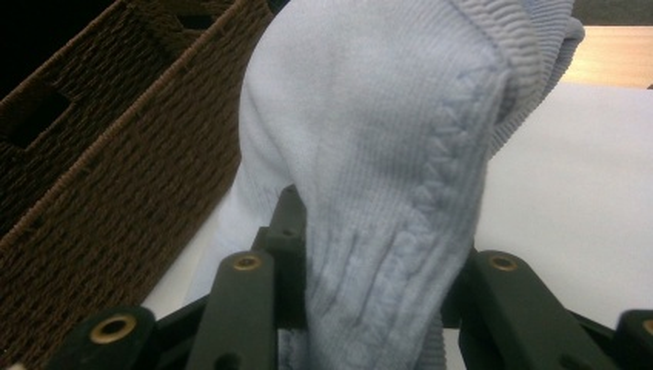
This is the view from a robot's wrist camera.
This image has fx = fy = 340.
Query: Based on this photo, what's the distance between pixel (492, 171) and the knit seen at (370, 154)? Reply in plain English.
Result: The Euclidean distance from pixel (492, 171) to the knit seen at (370, 154) measures 21.7 cm.
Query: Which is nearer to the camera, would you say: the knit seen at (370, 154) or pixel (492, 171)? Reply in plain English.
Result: Between the knit seen at (370, 154) and pixel (492, 171), the one more in the foreground is the knit seen at (370, 154).
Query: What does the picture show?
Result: A dark gripper holds a pale blue knit item above a white surface, with brown woven baskets on the left.
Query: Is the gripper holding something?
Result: Yes, it is.
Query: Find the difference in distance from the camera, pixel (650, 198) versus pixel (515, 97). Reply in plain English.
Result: Pixel (650, 198) sits deeper in the scene than pixel (515, 97), by 14.4 cm.
